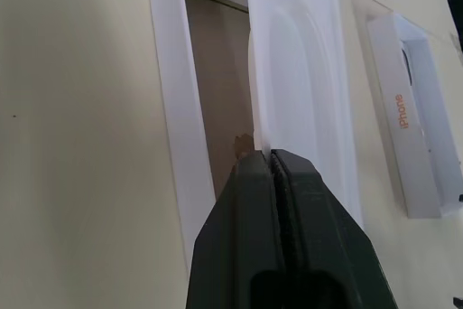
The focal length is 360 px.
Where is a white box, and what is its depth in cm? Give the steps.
Location: (426, 154)
Endpoints: (396, 14), (440, 216)
Span in pixels = sqrt((440 - 396)^2 + (216 - 14)^2) = 207 px
True span: about 17.9 cm
Depth = focal length * true span / span in pixels = 360 * 17.9 / 207 = 31.1 cm
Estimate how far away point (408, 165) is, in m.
0.301
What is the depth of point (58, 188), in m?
0.107
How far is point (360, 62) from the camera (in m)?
0.298
